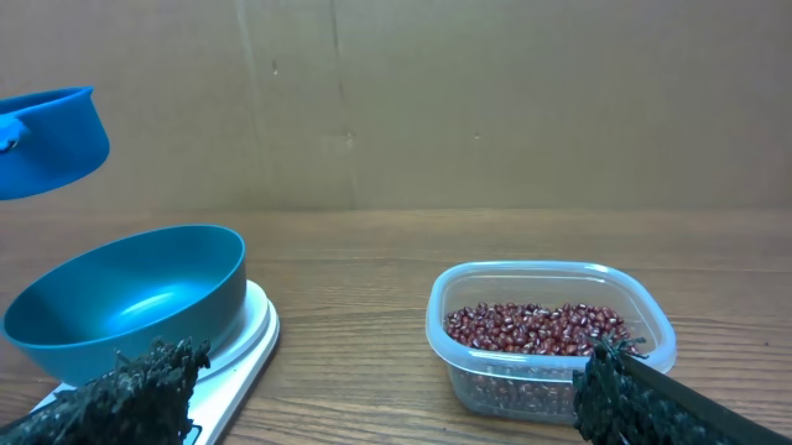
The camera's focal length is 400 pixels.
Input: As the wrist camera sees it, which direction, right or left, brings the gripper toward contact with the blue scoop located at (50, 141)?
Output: Left
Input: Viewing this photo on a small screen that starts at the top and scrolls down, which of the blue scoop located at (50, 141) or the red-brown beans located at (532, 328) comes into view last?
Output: The red-brown beans
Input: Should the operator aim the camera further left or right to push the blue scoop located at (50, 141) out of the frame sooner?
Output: Right
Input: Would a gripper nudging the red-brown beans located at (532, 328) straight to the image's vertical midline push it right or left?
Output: Left
